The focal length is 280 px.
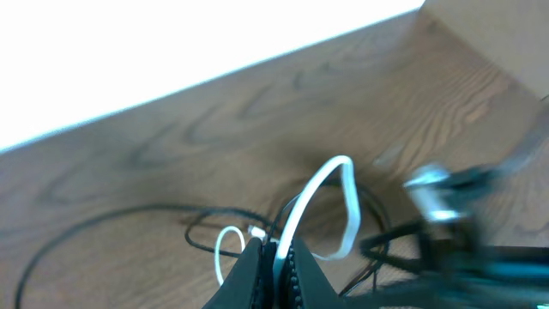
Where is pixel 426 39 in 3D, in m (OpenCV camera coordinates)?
(0.406, -0.313, 0.747)

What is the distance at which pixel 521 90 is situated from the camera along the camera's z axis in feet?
2.303

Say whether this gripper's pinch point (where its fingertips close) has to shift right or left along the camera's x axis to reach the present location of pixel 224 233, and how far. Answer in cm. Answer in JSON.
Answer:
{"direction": "left", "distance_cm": 7.2}

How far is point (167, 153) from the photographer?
1.426ft

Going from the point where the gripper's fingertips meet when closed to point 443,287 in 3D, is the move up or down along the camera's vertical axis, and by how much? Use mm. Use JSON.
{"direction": "down", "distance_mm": 55}

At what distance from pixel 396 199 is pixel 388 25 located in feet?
1.703

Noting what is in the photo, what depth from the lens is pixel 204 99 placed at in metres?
0.503

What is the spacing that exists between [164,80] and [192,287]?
0.326 metres

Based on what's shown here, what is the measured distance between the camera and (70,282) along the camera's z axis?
325 millimetres

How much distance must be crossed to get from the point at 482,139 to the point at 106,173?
706 mm

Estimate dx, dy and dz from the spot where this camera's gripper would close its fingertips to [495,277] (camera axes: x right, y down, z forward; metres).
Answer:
(0.164, 0.058, 0.110)

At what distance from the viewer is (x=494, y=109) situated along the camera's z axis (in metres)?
0.642

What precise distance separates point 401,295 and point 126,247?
32.4cm

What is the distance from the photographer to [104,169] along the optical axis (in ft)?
1.323

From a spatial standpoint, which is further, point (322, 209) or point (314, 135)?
point (314, 135)

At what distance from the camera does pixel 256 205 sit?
1.369 ft

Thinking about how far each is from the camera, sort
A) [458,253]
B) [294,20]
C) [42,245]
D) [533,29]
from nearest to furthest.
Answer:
1. [458,253]
2. [42,245]
3. [294,20]
4. [533,29]

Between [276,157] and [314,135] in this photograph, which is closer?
[276,157]

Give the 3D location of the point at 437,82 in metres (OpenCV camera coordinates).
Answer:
(0.381, -0.170, 0.654)

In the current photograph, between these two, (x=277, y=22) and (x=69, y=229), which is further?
(x=277, y=22)

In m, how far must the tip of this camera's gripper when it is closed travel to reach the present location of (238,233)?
0.309

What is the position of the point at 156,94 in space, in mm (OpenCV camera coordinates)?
(-209, -104, 483)

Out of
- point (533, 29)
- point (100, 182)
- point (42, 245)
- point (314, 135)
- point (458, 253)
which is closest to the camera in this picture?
point (458, 253)

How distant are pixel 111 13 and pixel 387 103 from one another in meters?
0.505

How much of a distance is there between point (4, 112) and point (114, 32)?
0.569 feet

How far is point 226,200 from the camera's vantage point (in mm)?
413

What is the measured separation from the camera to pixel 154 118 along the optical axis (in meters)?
0.464
